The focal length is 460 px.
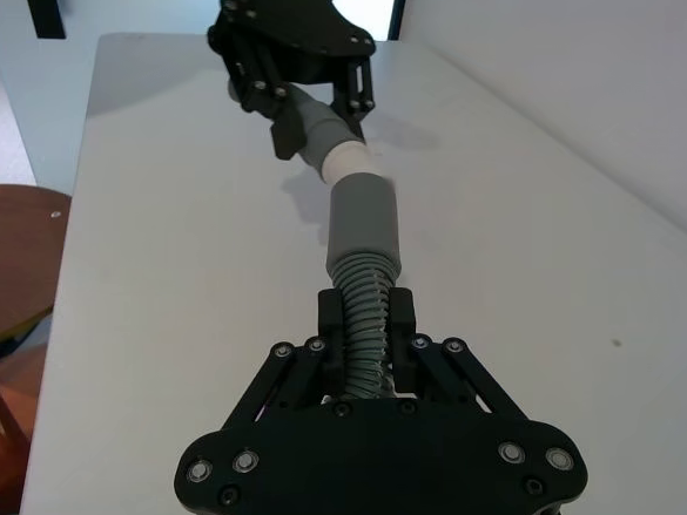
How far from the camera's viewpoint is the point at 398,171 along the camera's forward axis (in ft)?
1.699

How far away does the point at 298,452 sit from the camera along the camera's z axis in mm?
112

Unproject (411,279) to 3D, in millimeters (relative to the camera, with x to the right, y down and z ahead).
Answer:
(56, 18, 379)

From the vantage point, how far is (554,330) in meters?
0.348

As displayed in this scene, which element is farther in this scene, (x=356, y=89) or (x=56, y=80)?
(x=56, y=80)

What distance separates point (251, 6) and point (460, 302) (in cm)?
25.2

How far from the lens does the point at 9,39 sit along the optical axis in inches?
41.77

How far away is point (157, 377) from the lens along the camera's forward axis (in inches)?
11.48

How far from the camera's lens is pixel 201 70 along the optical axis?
2.269ft

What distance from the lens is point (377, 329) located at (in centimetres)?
16.7

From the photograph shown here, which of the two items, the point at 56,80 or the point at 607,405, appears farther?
the point at 56,80

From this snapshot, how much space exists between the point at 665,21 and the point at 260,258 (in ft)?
1.628

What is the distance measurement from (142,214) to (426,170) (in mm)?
302

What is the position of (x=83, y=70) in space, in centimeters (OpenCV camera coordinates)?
(-63.8, -46.0, 112.2)

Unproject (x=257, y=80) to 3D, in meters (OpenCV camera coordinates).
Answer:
(-0.046, -0.095, 0.244)

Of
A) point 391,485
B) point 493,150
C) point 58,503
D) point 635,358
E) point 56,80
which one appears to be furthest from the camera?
point 56,80

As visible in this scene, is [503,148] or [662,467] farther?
[503,148]

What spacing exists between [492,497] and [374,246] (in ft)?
0.340

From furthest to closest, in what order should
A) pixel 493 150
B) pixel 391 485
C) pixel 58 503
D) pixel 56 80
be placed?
pixel 56 80 > pixel 493 150 > pixel 58 503 > pixel 391 485

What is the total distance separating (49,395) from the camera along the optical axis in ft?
0.910

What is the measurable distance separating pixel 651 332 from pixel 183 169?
0.444 m

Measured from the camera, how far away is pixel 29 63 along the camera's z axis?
3.610 feet

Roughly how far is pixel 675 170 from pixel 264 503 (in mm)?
572
